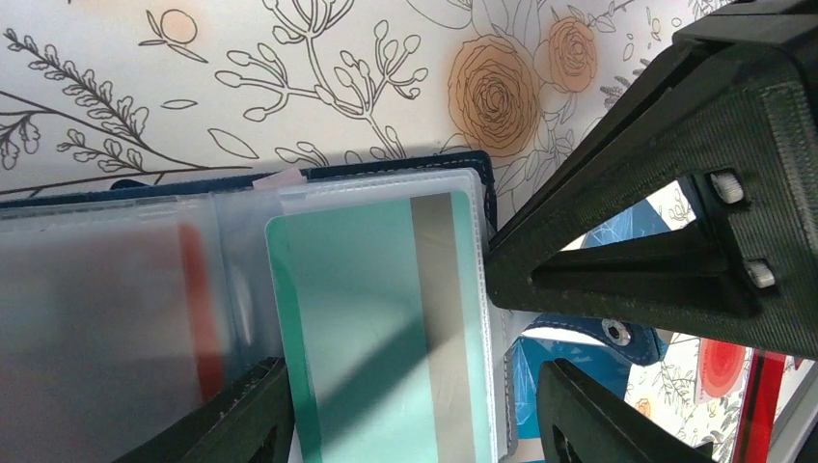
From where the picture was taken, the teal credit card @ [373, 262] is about 0.100 m away.
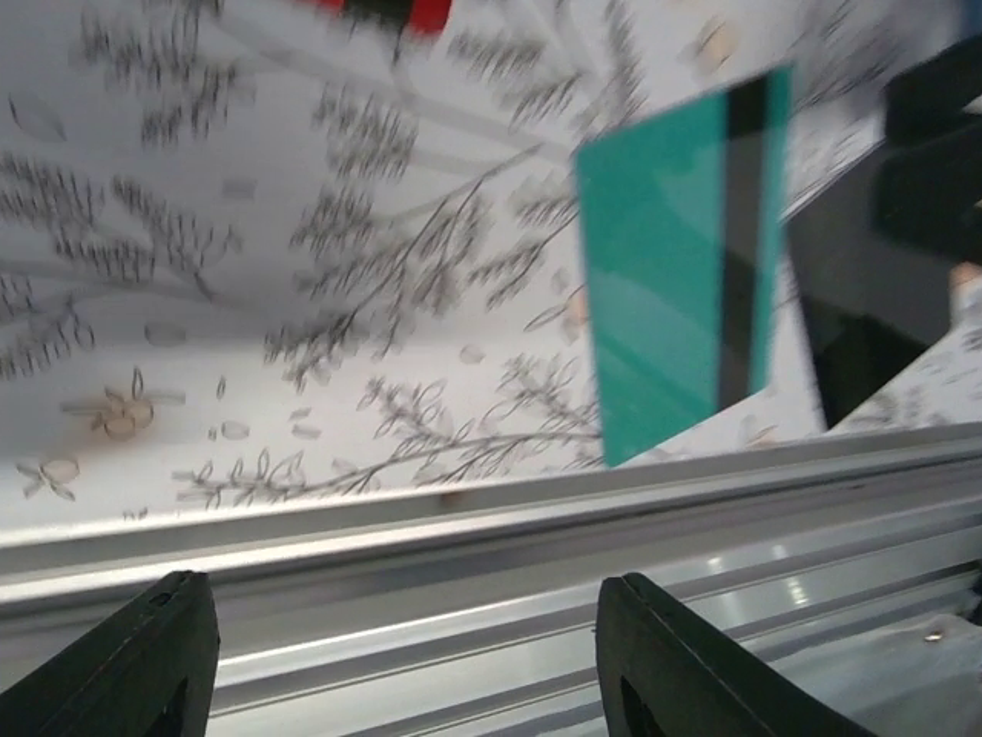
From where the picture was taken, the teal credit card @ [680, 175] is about 0.139 m away.
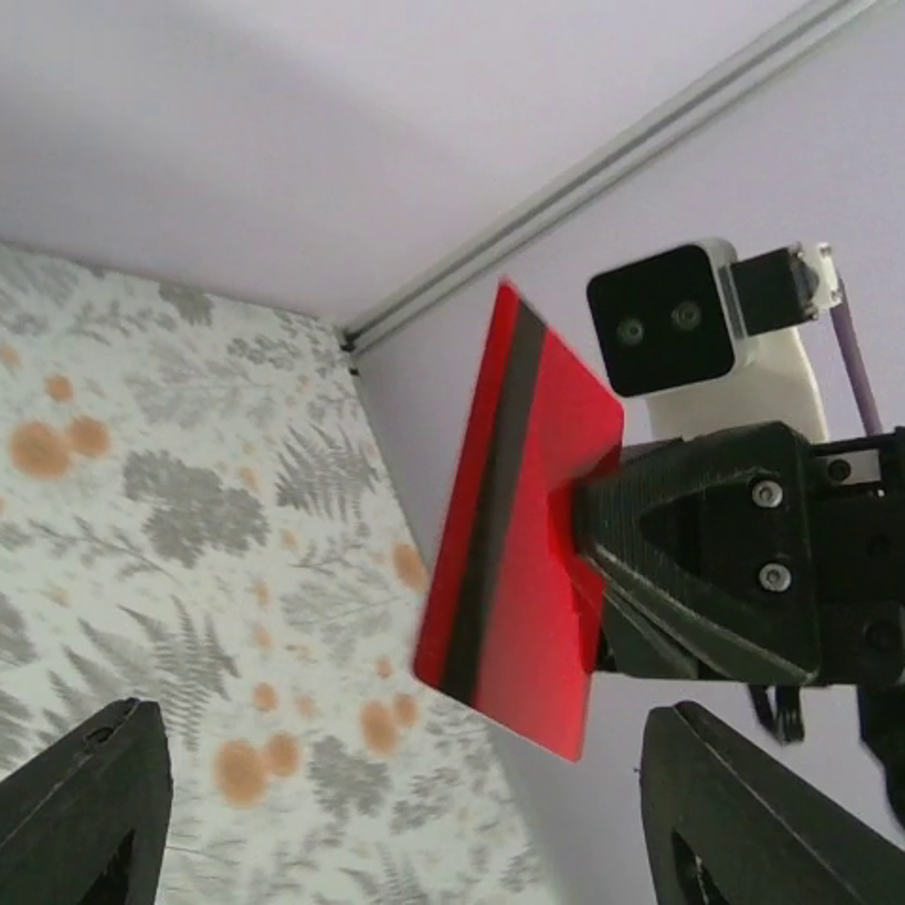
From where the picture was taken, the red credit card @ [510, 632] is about 0.149 m away.
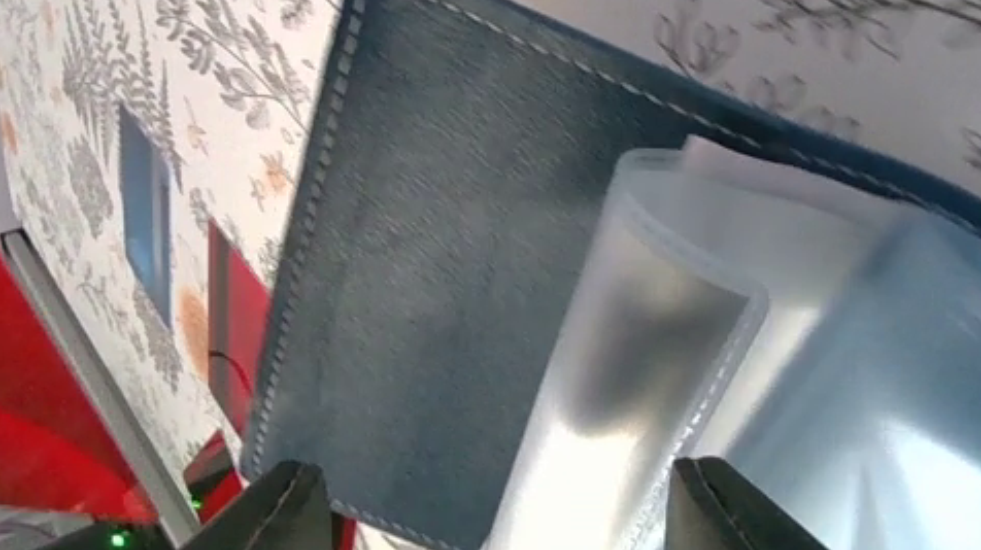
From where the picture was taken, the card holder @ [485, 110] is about 0.113 m away.
